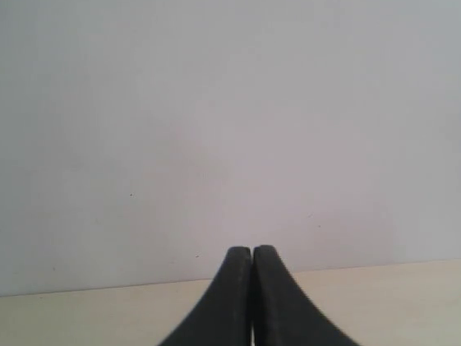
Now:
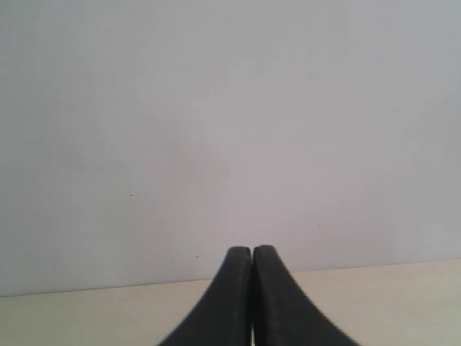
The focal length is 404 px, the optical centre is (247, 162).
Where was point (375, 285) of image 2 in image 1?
[375, 285]
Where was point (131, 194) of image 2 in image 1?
[130, 194]
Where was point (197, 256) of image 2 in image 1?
[197, 256]
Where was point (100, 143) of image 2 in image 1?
[99, 143]
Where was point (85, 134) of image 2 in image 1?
[84, 134]
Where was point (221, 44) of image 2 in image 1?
[220, 44]
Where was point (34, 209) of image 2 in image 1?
[33, 210]
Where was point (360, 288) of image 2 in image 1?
[360, 288]
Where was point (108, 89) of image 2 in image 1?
[107, 88]
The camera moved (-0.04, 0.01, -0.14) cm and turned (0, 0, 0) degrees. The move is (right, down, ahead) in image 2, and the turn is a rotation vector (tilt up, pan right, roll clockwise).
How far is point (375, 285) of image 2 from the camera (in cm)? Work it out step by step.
In image 1: (375, 285)
Lens distortion: small
With the camera's turn undone = (375, 285) rotated by (0, 0, 0) degrees = (375, 285)
Parallax in x = 375 - 375 = 0 px, too small to triangulate
Depth by eye: about 62.7 cm
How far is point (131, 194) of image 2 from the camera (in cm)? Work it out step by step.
In image 1: (130, 194)
Lens distortion: small
With the camera's turn undone = (130, 194) rotated by (0, 0, 0) degrees = (130, 194)
Parallax in x = 130 - 131 = -1 px, too small to triangulate
Depth by eye: about 64.6 cm
